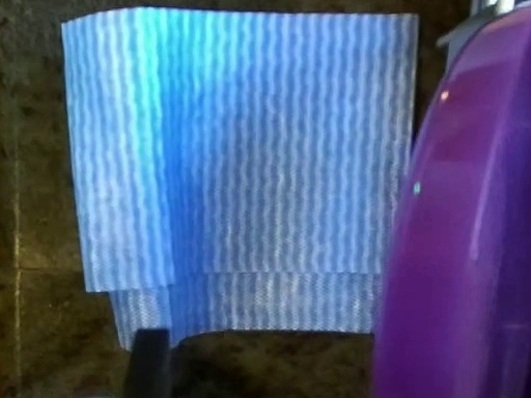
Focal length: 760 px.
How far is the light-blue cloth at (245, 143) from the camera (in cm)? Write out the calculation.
Real size ~ 16.1 cm
Edge pixels: (239, 12), (255, 330)
Apparent size = sqrt((255 - 239)**2 + (330 - 12)**2) = 318 px
Distance = focal length * real size / apparent size = 760 * 16.1 / 318 = 38.5 cm
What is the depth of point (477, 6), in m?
0.340
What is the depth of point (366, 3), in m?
0.374
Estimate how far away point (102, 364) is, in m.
0.422
